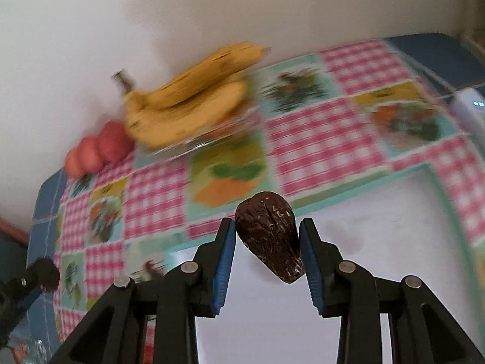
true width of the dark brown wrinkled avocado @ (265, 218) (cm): 3
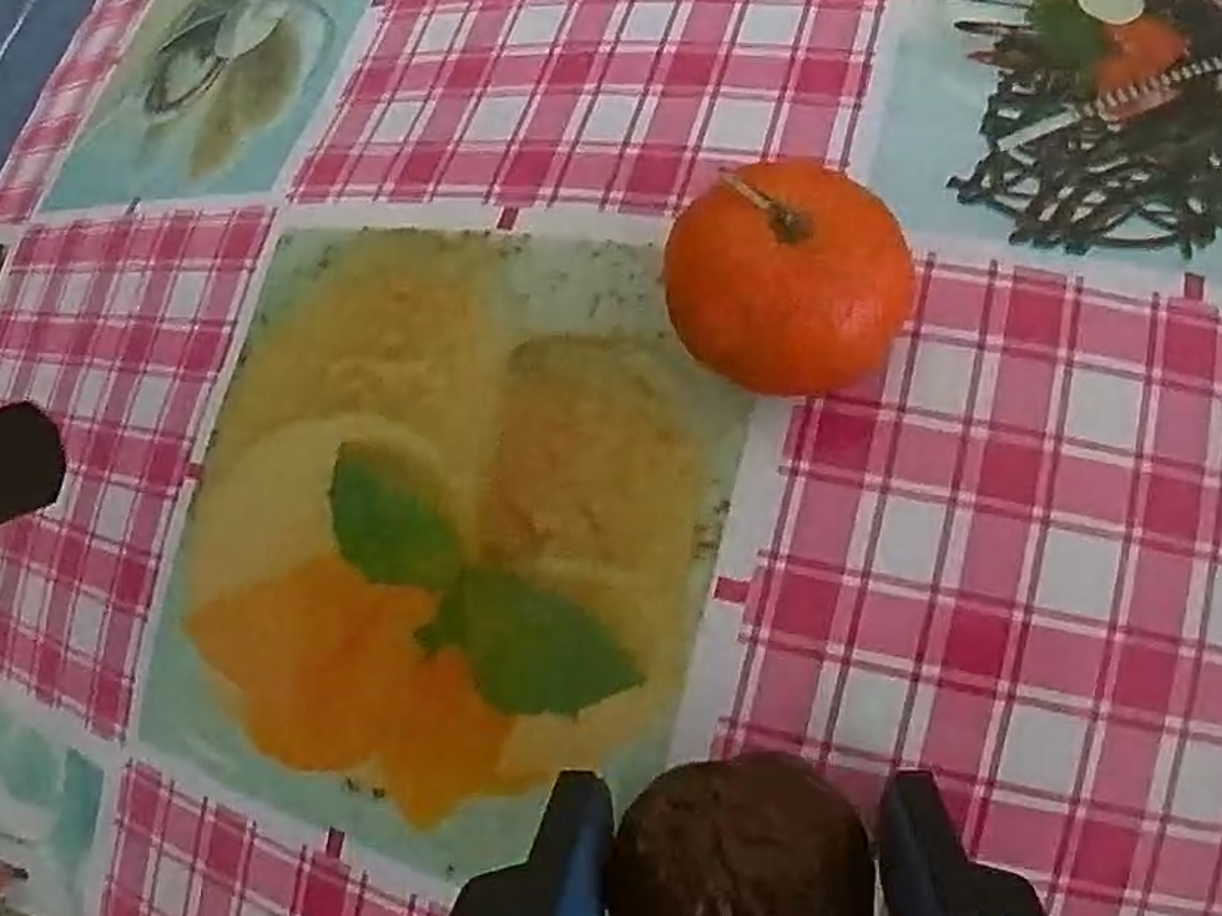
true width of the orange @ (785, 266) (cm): 4
